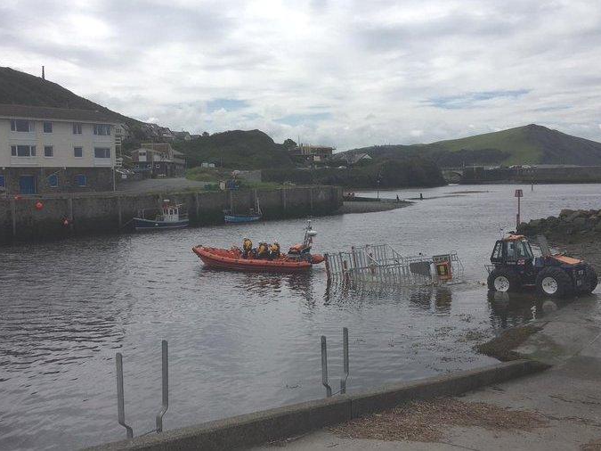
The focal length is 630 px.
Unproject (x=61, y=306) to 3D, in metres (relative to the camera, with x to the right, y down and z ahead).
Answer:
(-9.49, 3.20, 24.81)

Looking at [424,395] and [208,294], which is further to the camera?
[208,294]

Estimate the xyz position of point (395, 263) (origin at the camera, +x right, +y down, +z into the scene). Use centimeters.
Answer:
(420, 167, 2760)

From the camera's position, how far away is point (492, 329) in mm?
18748

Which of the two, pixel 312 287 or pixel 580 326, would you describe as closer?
pixel 580 326

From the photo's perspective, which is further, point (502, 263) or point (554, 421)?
point (502, 263)

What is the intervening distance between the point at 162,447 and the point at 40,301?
19.9 meters

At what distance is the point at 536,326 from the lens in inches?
672

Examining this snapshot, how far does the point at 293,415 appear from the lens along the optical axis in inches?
348

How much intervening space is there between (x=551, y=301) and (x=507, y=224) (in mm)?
41502

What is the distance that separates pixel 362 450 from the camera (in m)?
8.23

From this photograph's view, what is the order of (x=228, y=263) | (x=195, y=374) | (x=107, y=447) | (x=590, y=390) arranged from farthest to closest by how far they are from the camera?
(x=228, y=263)
(x=195, y=374)
(x=590, y=390)
(x=107, y=447)

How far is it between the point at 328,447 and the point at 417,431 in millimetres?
1369

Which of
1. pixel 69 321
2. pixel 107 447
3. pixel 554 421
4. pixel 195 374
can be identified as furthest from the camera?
pixel 69 321

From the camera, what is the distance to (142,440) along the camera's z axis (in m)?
7.98

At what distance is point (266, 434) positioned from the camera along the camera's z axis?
8654mm

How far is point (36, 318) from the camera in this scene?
74.1 ft

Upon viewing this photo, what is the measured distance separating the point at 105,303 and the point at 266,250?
9.61 m

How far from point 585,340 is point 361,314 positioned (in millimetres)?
8336

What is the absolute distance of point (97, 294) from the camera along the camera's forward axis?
89.8 ft

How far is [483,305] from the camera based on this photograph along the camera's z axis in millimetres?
22111

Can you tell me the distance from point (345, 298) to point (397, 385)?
14653 mm

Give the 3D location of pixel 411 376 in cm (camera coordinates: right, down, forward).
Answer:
(259, 352, 1459)
